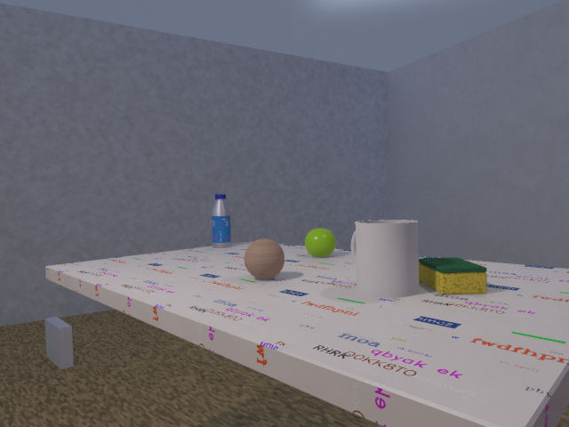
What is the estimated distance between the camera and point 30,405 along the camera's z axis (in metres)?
1.848

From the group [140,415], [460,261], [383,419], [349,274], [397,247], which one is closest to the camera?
[383,419]

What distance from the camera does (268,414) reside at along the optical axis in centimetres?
171.4

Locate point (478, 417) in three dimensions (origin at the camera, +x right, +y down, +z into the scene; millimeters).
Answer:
(113, 119, 231)

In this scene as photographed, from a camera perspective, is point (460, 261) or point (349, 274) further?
point (349, 274)

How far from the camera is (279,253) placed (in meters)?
0.633

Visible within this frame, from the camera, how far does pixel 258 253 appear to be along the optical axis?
0.622m

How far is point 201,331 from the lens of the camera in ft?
1.416

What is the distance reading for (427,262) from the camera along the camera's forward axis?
0.567m

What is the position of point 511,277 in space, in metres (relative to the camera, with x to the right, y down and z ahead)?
(0.353, 0.099, 0.616)

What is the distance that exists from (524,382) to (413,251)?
256 millimetres

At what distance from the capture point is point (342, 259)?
842 millimetres

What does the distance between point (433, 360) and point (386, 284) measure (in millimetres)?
201

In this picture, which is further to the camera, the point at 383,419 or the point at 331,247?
the point at 331,247

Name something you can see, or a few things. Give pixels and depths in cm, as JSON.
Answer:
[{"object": "sponge", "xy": [452, 276], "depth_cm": 51.5}, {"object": "mug", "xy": [386, 257], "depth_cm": 51.0}, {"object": "bottle", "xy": [220, 223], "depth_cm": 110.0}, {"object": "ball", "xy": [264, 259], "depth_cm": 62.0}]

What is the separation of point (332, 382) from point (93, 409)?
1897 millimetres

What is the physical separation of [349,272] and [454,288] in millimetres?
205

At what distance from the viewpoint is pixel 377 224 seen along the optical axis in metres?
0.512
